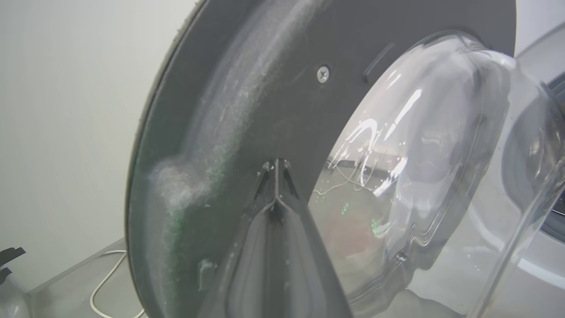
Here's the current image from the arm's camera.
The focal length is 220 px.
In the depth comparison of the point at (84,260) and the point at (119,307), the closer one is the point at (119,307).
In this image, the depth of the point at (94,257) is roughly 33.0 in.
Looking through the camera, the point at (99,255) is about 33.6 in away.
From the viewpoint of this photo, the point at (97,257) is 33.7 in away.
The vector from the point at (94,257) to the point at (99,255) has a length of 0.7 in.
